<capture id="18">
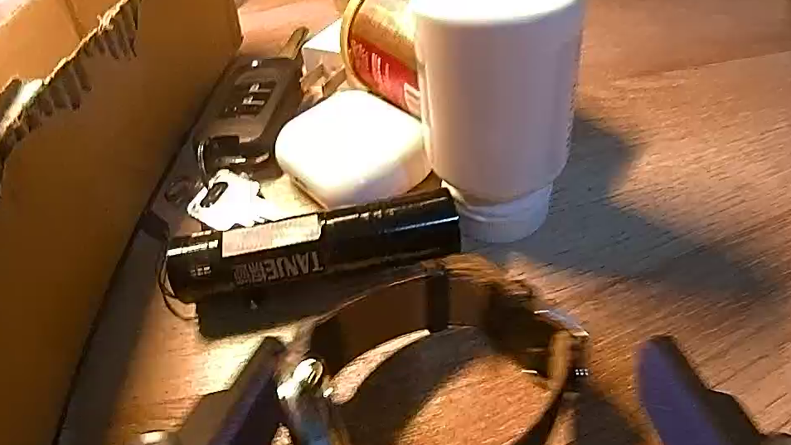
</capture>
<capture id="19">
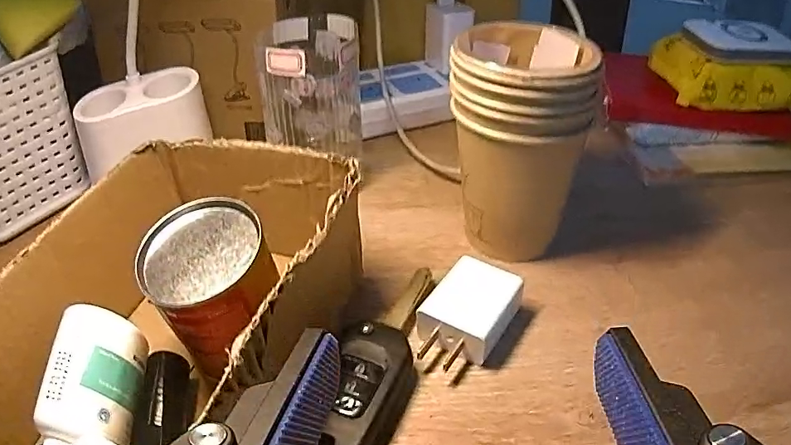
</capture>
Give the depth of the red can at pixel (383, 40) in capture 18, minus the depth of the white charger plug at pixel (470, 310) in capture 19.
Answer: -52 mm
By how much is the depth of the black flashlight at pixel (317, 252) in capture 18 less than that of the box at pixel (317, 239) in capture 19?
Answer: 51 mm
